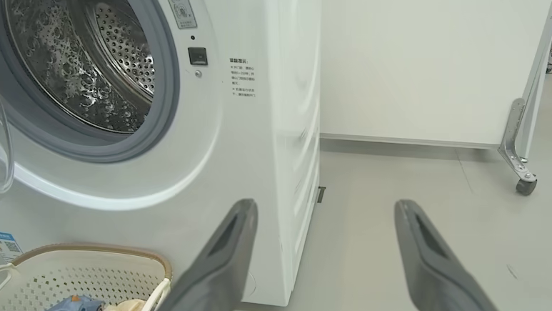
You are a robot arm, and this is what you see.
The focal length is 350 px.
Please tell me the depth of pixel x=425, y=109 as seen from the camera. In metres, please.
roughly 1.047 metres
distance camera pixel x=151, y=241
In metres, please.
roughly 0.590 metres
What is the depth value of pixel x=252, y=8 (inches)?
roughly 15.7 inches
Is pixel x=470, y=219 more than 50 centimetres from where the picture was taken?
yes
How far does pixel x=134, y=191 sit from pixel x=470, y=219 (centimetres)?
roughly 77.7 centimetres
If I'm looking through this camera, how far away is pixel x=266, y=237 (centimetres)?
roughly 53.5 centimetres
